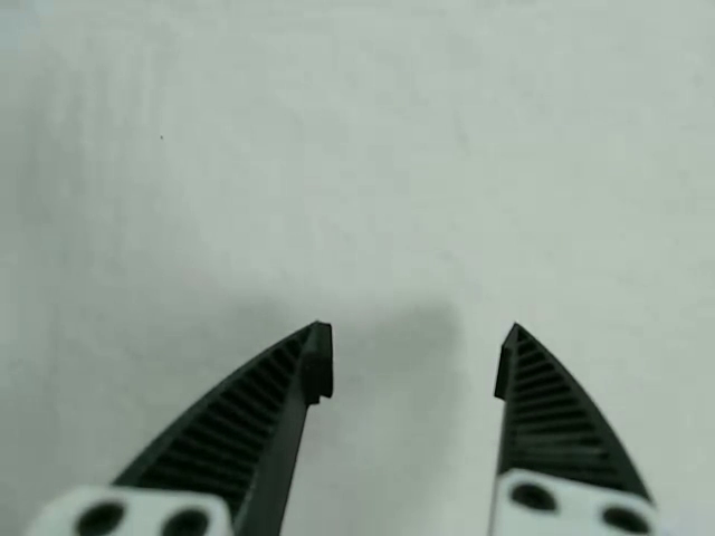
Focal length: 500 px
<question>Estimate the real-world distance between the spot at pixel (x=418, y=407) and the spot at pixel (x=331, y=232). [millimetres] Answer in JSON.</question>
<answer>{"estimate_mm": 55}</answer>
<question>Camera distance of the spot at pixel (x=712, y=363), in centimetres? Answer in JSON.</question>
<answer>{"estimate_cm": 14}</answer>
